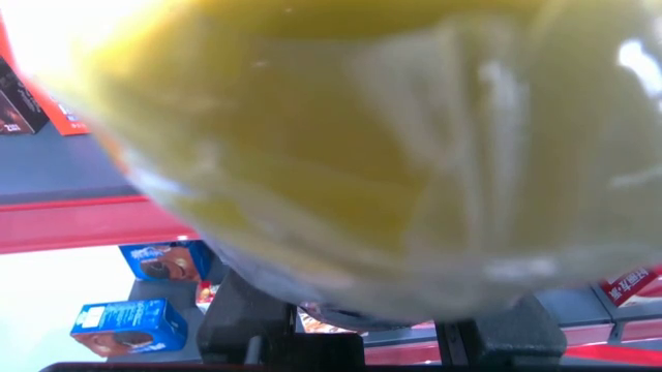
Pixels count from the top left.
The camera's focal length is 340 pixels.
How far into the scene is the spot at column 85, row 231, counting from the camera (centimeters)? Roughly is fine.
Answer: 28 cm
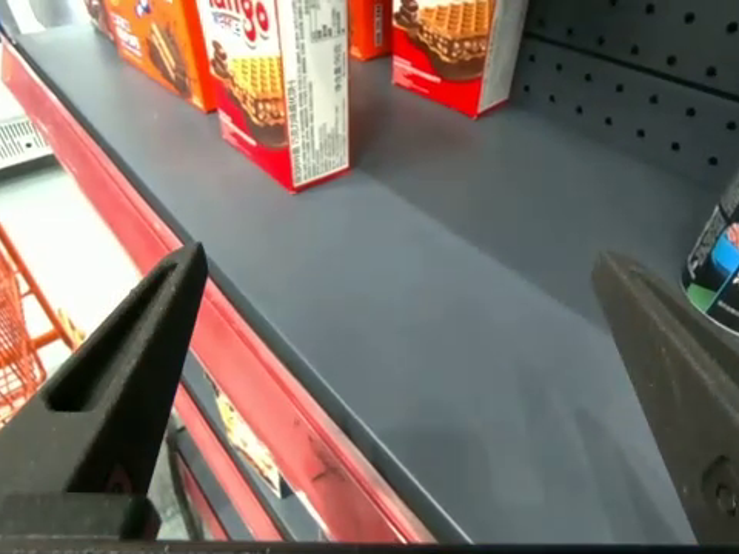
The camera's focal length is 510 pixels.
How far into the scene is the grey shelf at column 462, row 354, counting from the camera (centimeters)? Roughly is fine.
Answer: 24 cm
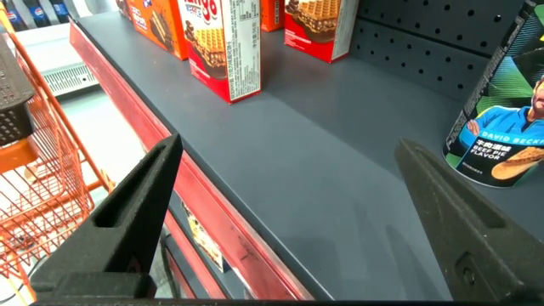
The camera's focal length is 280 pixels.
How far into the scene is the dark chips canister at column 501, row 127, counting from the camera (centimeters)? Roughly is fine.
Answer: 22 cm
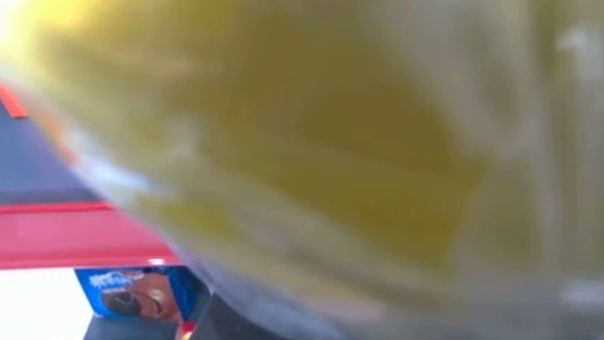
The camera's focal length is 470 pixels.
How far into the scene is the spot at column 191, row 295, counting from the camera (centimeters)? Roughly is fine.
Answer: 58 cm
